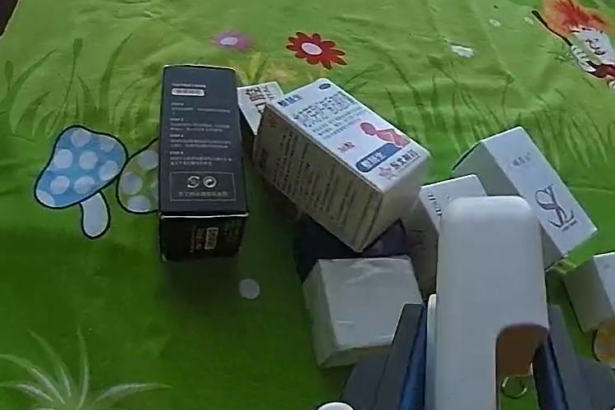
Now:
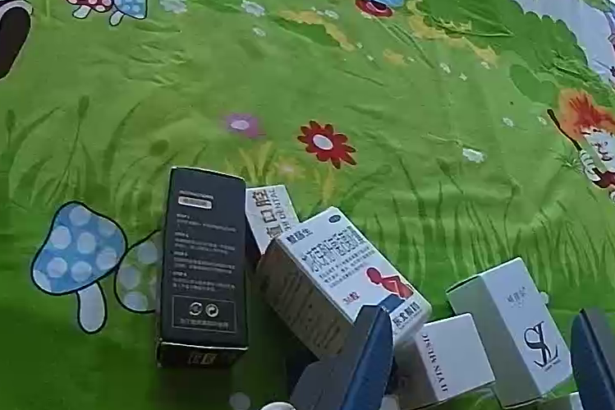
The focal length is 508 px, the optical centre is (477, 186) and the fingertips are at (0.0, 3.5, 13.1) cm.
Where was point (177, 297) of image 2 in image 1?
[175, 174]
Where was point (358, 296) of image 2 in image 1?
[353, 145]
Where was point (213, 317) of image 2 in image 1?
[211, 188]
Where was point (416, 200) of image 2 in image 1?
[411, 91]
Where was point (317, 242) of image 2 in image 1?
[308, 104]
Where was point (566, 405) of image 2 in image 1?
[592, 270]
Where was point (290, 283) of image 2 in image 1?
[285, 148]
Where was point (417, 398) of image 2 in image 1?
[431, 261]
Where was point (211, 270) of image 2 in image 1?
[207, 147]
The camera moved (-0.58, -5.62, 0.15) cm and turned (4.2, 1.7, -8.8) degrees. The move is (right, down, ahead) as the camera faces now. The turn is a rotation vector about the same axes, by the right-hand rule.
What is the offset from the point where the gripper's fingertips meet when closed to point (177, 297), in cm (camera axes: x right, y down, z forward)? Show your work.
Same point in image 1: (175, 174)
Lens distortion: too large to triangulate
Estimated depth ≈ 17.6 cm
Right of the camera ≈ -12.1 cm
Down from the camera ≈ 4.5 cm
From the fingertips = (right, down, depth) − fingertips = (-12.1, 4.5, 17.6) − (0.0, 3.5, 13.1) = (-12.1, 1.0, 4.5) cm
Between the fingers? no
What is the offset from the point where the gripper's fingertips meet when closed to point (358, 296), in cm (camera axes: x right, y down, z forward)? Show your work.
Same point in image 1: (353, 145)
Lens distortion: small
With the camera's turn undone = (353, 145) rotated by (-4.2, -1.7, 8.8) degrees = (342, 162)
Shift in y = 162 − 296 = -134 px
Pixels from centre = 162 − 186 = -24 px
Depth = (focal length × move down − pixels from centre × move ahead) / shift = (508 × (-5.62) − (-24) × 0.15) / (-134) = (-2854.96 − (-3.6)) / (-134) = -2851.36 / (-134) = 21.3 cm
Right of the camera ≈ -5.2 cm
Down from the camera ≈ 4.8 cm
From the fingertips = (right, down, depth) − fingertips = (-5.2, 4.8, 21.3) − (0.0, 3.5, 13.1) = (-5.2, 1.3, 8.2) cm
Between the fingers? no
